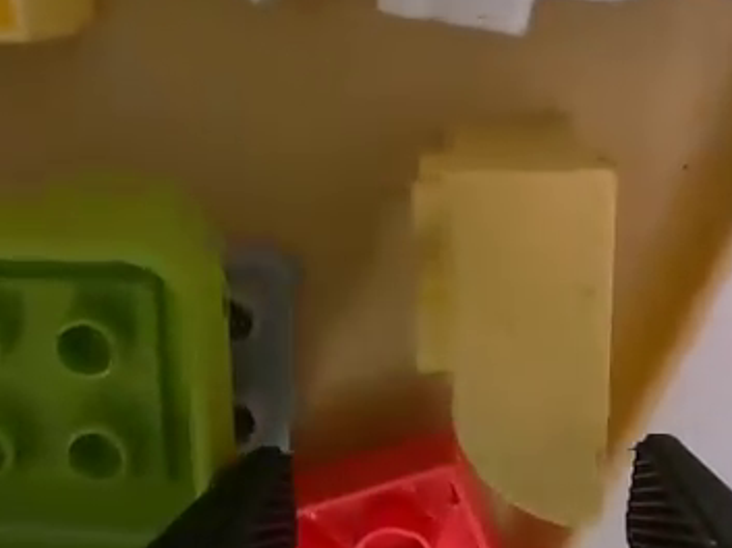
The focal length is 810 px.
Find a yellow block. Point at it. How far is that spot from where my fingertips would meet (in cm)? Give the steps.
Where the fingertips would meet: pixel (465, 486), depth: about 9.5 cm
Yellow block: pixel (511, 204), depth: about 9.3 cm
Forward = object depth - fingertip depth = 9.3 - 9.5 = -0.2 cm
Right of the fingertips: about 0.5 cm
Down from the fingertips: about -3.3 cm
Distance = sqrt(forward^2 + right^2 + down^2) = sqrt((-0.2)^2 + 0.5^2 + (-3.3)^2) = 3.3 cm
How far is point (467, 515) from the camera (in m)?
0.13
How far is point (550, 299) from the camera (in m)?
0.10
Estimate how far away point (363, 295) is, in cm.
13.1
